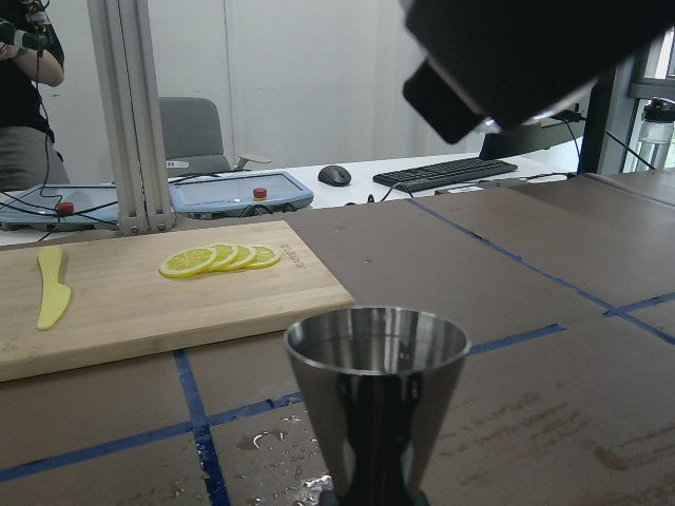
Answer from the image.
[INFO] farther object (the point at column 150, row 225 | the point at column 267, row 26): the point at column 267, row 26
[INFO] lens-to-point at column 231, row 130 distance: 254 cm
[INFO] depth reading for the point at column 455, row 25: 8 cm
[INFO] the point at column 82, row 361 observed depth: 37 cm
[INFO] depth diff the point at column 499, row 195 - the point at column 625, row 354: 43 cm
